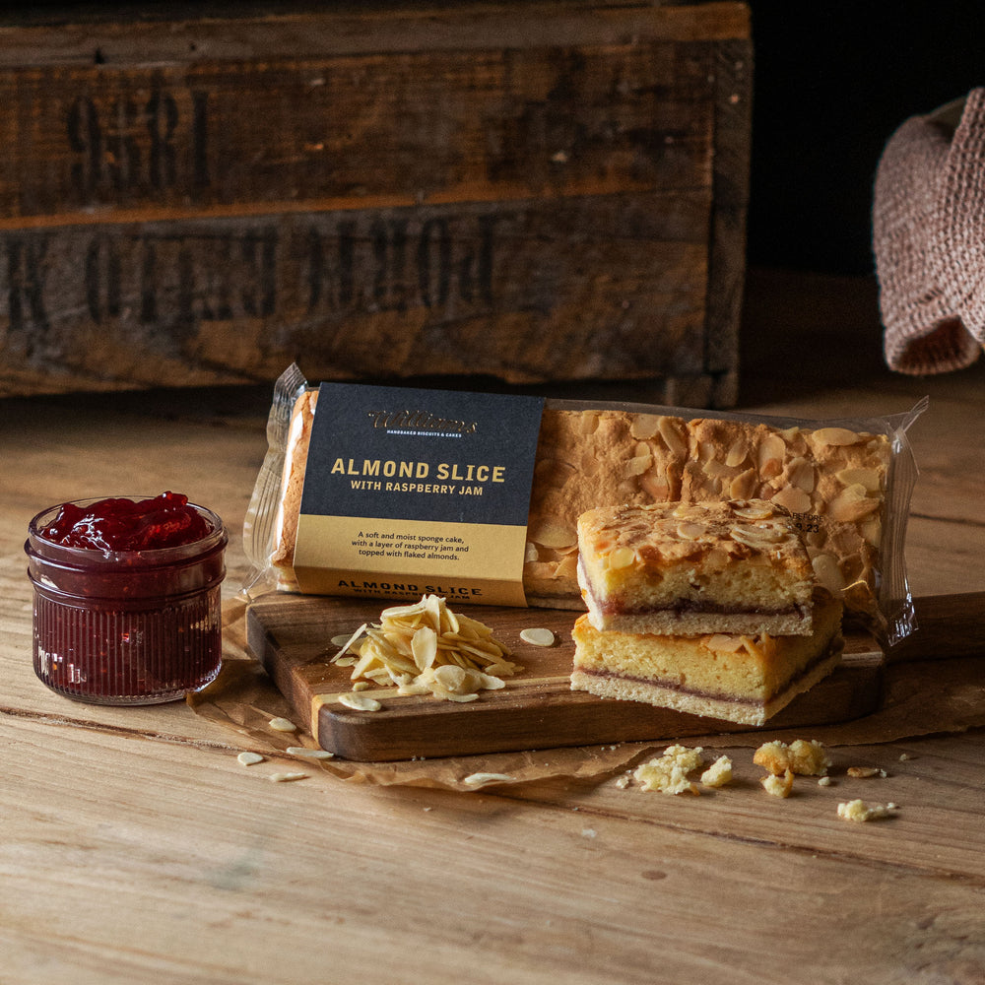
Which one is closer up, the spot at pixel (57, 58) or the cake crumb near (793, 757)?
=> cake crumb near (793, 757)
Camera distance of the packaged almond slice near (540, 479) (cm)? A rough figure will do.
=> 79
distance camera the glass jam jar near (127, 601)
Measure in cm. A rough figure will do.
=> 72
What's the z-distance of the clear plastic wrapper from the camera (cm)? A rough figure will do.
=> 78
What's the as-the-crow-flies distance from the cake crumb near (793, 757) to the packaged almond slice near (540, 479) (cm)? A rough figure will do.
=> 16
